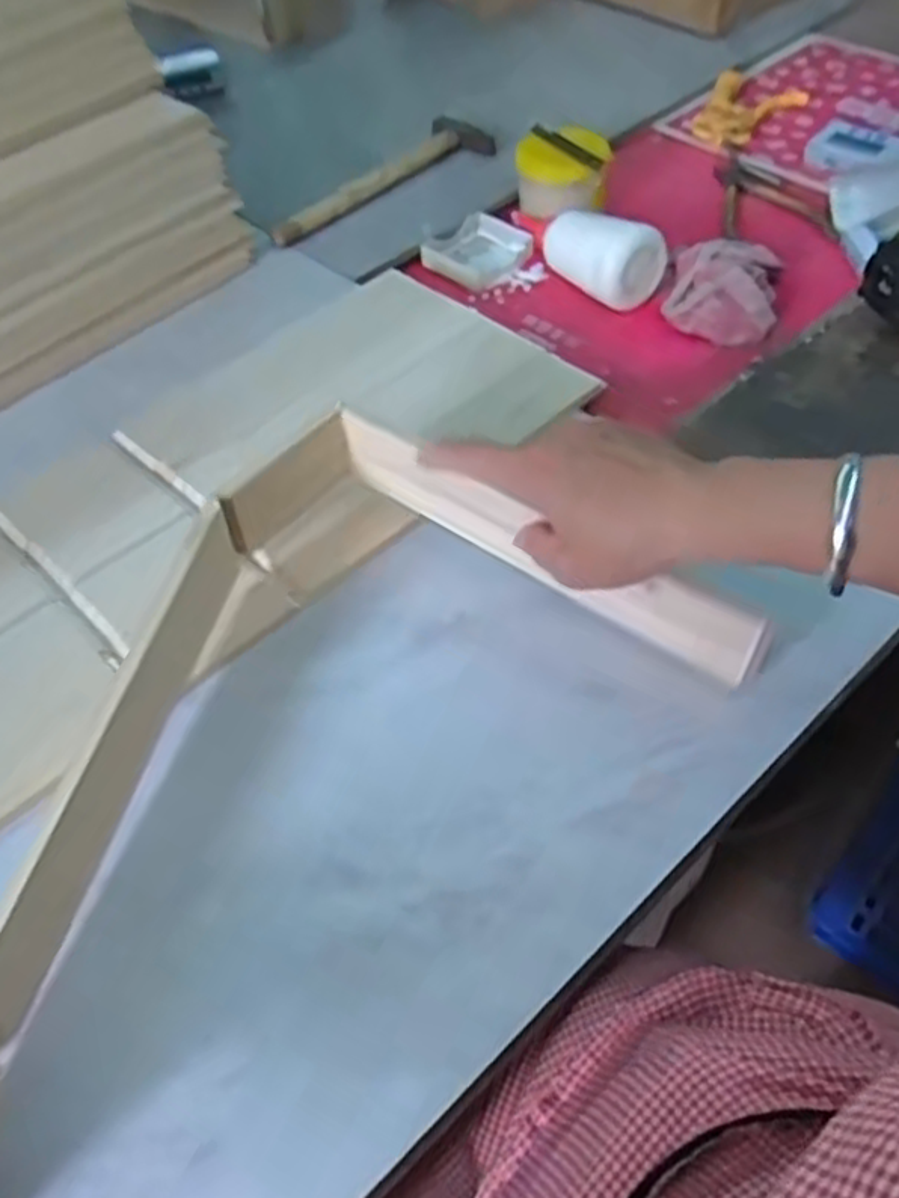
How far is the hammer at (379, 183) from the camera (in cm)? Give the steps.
Edges: (271, 233), (492, 135)
Physical span across the view ≈ 22.5 cm
Span in the image = √((492 - 271)² + (233 - 135)²) = 242 px
Focal length ≈ 950 px
Distance = focal length × physical span / span in the image = 950 × 22.5 / 242 = 88.3 cm
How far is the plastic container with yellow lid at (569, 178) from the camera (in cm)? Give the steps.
Edges: (514, 158), (612, 158)
Physical span across the view ≈ 8.8 cm
Span in the image = 612 - 514 = 98 px
Distance = focal length × physical span / span in the image = 950 × 8.8 / 98 = 85.3 cm
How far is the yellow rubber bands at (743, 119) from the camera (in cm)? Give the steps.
Edges: (704, 104), (807, 104)
Physical span across the view ≈ 10.5 cm
Span in the image = 807 - 704 = 103 px
Distance = focal length × physical span / span in the image = 950 × 10.5 / 103 = 96.8 cm
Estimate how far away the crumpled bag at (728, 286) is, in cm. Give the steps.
Edges: (662, 302), (775, 302)
Physical span across the view ≈ 8.9 cm
Span in the image = 775 - 662 = 113 px
Distance = focal length × physical span / span in the image = 950 × 8.9 / 113 = 74.8 cm
